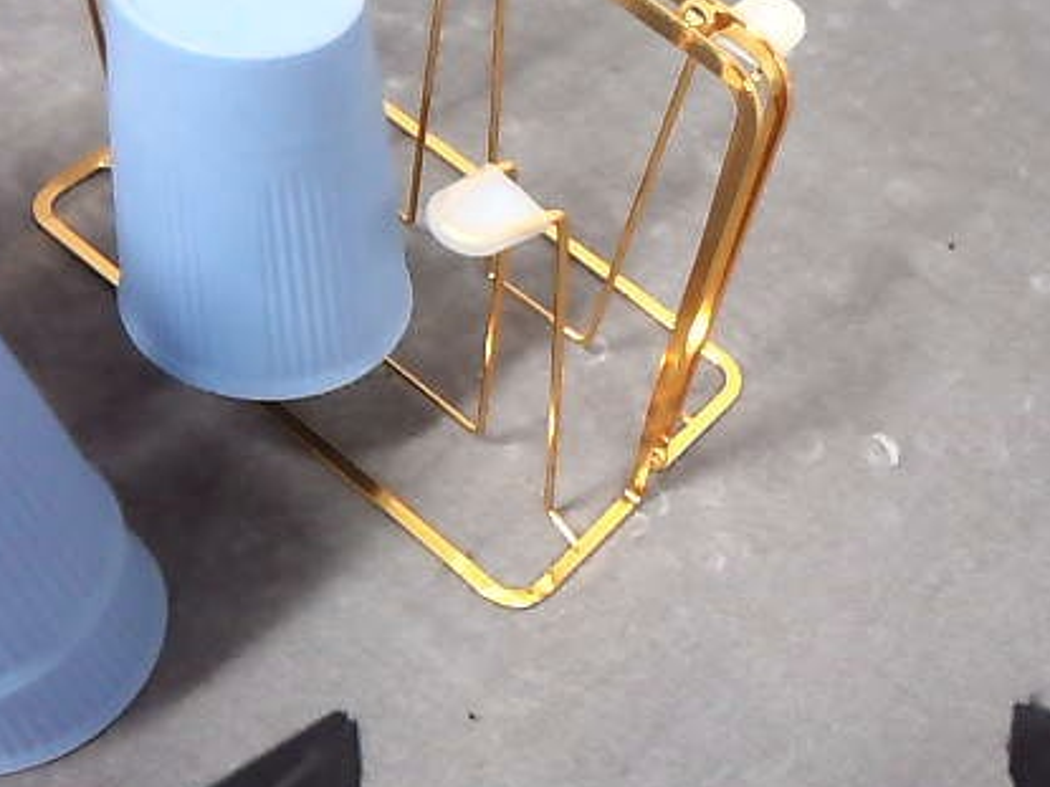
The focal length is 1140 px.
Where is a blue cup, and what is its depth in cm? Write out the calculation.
Position in the image: (264, 261)
Opposite edges: (114, 160), (387, 145)
Span in the image = sqrt((387 - 114)^2 + (160 - 145)^2) = 273 px
Actual span: about 6.5 cm
Distance = focal length * actual span / span in the image = 1140 * 6.5 / 273 = 27.1 cm
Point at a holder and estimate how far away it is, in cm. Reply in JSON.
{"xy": [481, 216], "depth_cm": 24.6}
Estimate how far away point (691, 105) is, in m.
0.490
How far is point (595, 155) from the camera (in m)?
0.463
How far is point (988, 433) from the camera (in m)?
0.427
